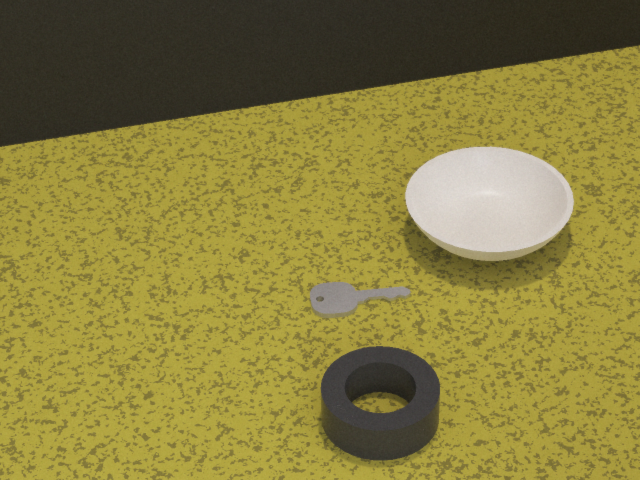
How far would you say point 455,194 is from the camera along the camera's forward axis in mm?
938

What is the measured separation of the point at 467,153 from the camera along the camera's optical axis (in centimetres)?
94.0

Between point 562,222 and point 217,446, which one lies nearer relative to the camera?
point 217,446

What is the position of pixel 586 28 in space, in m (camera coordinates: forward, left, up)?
(1.032, -0.151, 0.120)

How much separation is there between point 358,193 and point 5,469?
249 mm

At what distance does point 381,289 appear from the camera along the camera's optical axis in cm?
88.8

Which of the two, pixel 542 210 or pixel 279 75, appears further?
pixel 279 75

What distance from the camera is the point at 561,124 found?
0.993 m

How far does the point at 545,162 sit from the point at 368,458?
0.682 ft

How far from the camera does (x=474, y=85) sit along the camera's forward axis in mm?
1022

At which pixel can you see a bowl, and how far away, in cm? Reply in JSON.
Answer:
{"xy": [489, 202], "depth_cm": 93.6}

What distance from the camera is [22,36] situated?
0.945 meters

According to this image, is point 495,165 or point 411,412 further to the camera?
point 495,165

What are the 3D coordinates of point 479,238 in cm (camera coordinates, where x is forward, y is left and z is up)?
(91.4, -8.0, 0.1)

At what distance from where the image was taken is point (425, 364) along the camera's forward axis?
32.45 inches

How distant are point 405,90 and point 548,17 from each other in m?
0.090

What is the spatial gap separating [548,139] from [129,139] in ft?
0.743

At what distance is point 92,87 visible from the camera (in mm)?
975
